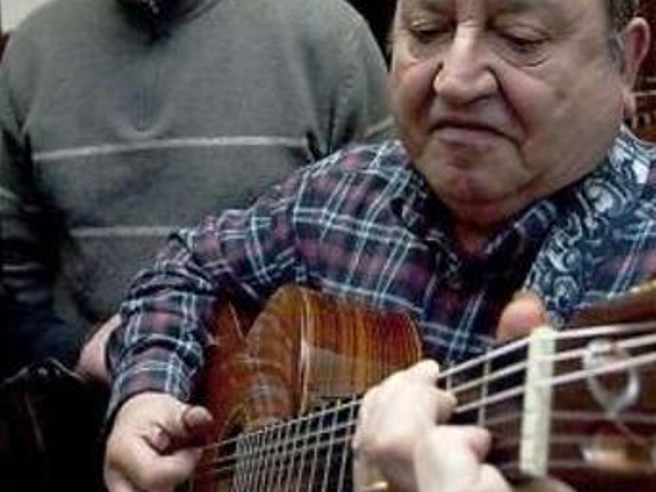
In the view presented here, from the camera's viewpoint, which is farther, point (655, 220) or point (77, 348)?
point (77, 348)

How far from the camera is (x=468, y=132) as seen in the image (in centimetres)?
109

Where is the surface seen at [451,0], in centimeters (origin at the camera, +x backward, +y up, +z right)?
(-107, 24, 12)

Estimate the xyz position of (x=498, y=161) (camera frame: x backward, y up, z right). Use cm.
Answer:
(-109, 8, 17)

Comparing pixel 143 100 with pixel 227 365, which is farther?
pixel 143 100

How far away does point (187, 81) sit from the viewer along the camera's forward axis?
1.77 meters

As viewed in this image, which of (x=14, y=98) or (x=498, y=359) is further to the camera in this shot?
(x=14, y=98)

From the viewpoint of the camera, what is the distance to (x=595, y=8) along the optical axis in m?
1.08

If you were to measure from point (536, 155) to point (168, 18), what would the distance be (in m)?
0.91

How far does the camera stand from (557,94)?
3.47ft

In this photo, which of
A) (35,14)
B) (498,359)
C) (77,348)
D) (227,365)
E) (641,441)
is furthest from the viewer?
(35,14)

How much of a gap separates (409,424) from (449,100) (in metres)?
0.46

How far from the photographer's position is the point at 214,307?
1.45 metres

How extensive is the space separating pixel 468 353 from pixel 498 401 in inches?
16.3

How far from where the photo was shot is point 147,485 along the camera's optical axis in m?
1.28

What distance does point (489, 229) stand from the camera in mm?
1157

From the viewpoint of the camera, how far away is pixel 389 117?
1.84m

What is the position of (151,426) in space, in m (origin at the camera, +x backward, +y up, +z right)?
(-1.31, -0.21, -0.21)

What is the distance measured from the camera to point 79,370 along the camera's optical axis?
5.30 ft

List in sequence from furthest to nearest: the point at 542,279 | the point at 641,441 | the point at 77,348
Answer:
the point at 77,348, the point at 542,279, the point at 641,441

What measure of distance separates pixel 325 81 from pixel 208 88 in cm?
19

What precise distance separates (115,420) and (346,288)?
359mm

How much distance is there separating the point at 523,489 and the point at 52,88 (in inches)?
52.9
